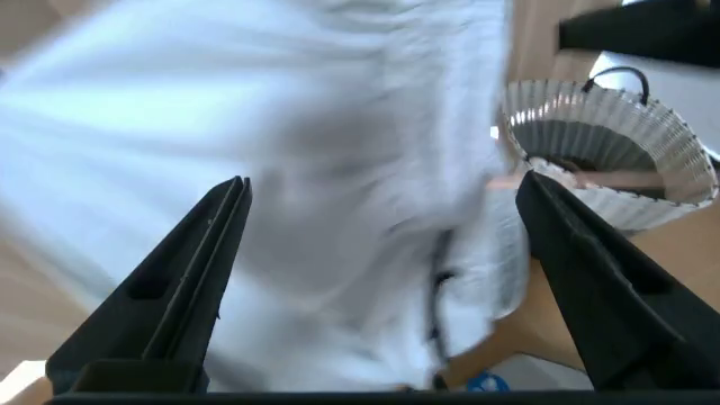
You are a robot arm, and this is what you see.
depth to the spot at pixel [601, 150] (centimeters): 98.5
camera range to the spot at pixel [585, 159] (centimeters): 103.4
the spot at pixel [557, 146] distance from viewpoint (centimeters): 104.7
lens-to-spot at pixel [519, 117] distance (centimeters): 98.5
